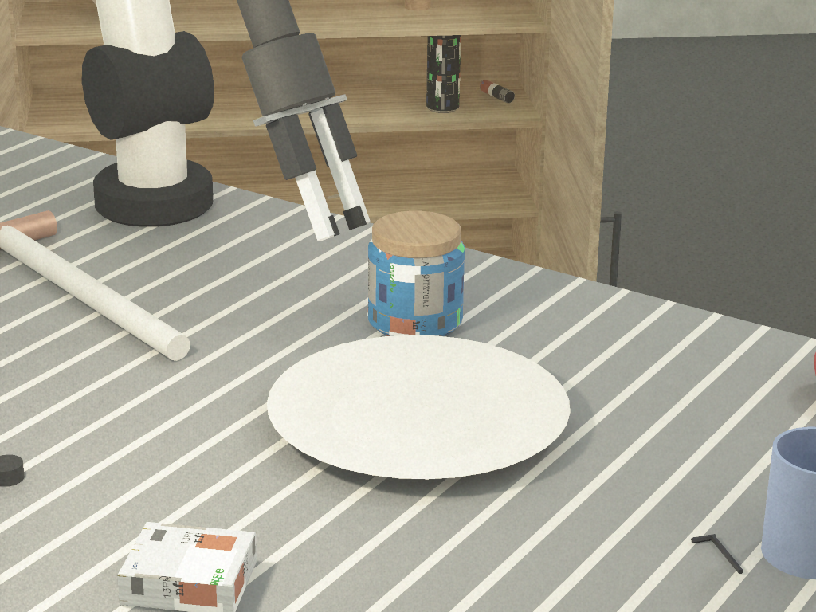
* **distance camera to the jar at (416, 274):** 5 feet
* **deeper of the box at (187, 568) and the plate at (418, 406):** the plate
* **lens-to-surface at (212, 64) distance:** 9 feet
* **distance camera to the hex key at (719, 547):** 4 feet
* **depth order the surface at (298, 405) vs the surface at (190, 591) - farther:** the surface at (298, 405)
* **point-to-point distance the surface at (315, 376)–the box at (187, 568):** 1 foot
